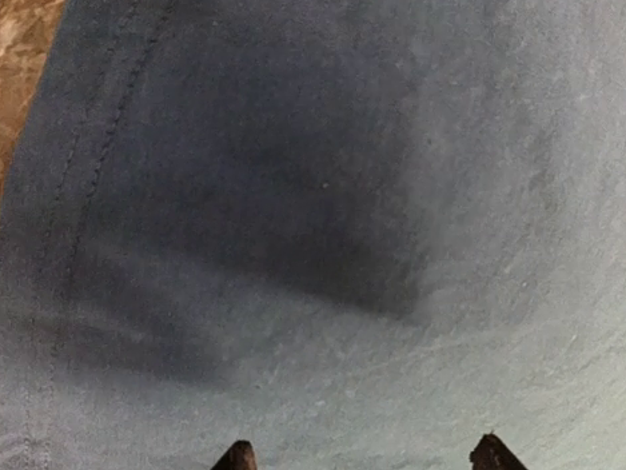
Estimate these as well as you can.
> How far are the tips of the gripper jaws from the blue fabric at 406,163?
0.067 m.
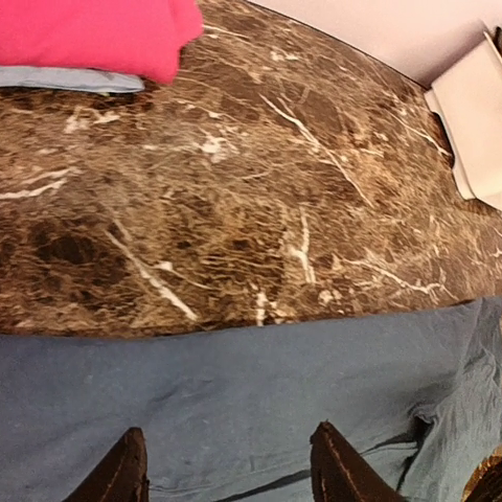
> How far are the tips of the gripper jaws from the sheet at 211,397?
0.148 m.
